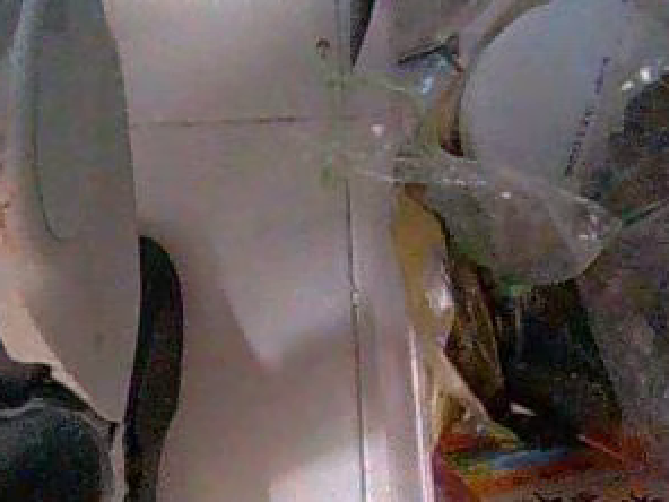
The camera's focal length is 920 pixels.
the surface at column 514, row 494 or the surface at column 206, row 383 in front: The surface at column 514, row 494.
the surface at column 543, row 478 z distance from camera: 285 millimeters.
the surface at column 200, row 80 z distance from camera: 592 millimeters.
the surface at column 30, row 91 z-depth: 187 millimeters.
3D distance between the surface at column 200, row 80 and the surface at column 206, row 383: 191 millimeters.
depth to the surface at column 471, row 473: 306 millimeters.
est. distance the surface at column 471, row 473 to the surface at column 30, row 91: 193 millimeters.
